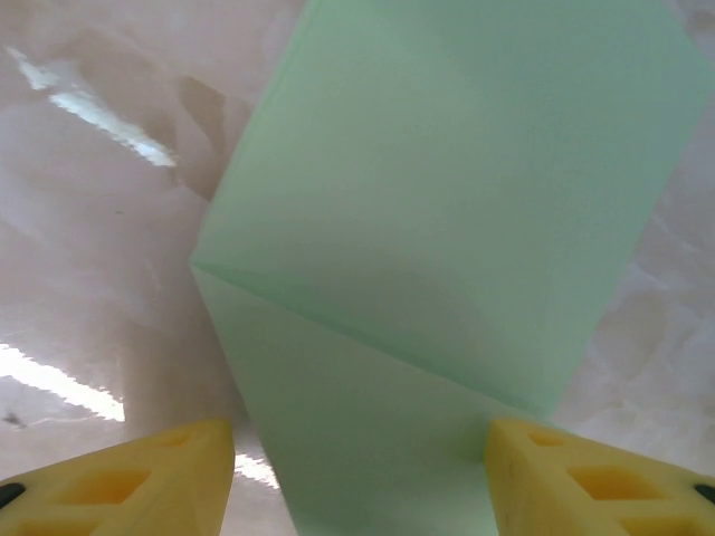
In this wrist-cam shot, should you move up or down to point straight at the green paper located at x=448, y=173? Up
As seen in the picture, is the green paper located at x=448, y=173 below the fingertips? No
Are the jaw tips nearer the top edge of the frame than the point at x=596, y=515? Yes
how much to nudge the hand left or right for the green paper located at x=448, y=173 Right 0.019 m
